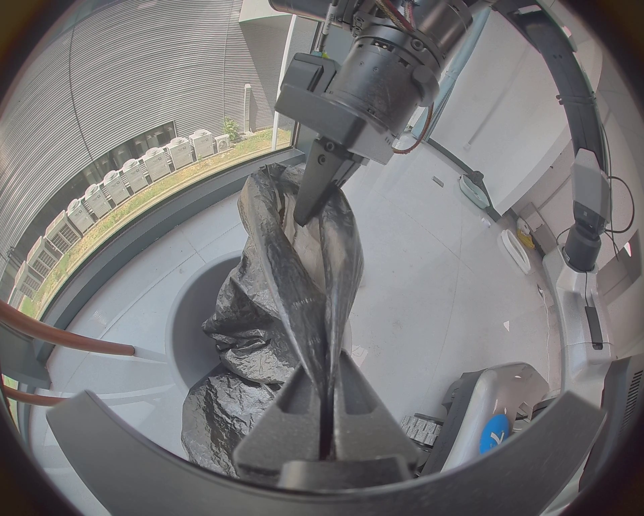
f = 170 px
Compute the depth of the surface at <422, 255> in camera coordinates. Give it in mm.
683 millimetres

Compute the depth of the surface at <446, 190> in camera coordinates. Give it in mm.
1210 millimetres

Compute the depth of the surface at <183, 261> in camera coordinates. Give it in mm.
423 millimetres

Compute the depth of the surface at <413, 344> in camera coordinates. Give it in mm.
468 millimetres

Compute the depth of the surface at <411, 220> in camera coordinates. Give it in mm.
798 millimetres

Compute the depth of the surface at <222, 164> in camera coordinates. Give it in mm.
555 millimetres

